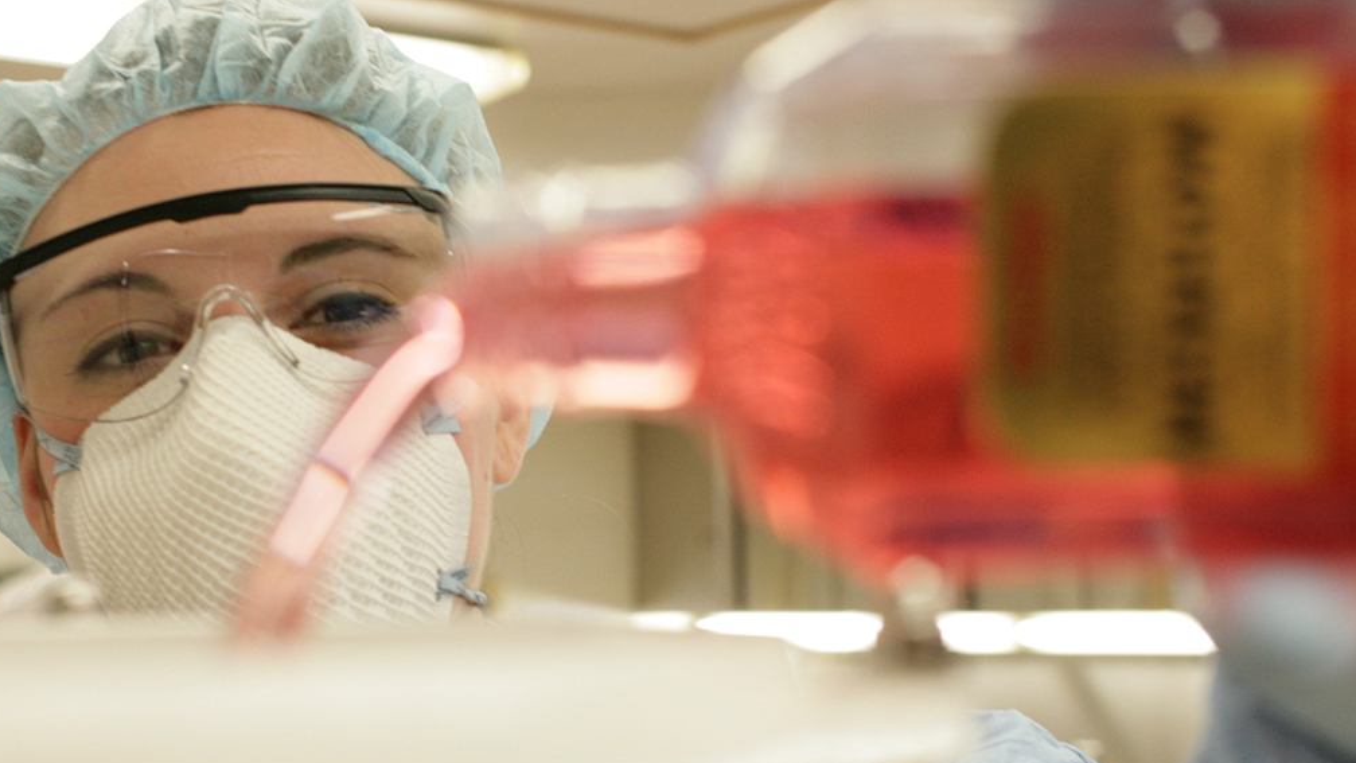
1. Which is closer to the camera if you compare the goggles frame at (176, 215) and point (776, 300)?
It's point (776, 300).
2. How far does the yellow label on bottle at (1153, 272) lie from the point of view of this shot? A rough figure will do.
Maybe 23 centimetres.
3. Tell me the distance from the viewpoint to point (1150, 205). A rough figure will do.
Point (1150, 205) sits about 23 centimetres away.
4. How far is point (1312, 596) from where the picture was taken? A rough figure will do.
Approximately 25 centimetres.
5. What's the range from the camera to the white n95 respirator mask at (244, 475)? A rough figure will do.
Around 51 centimetres.
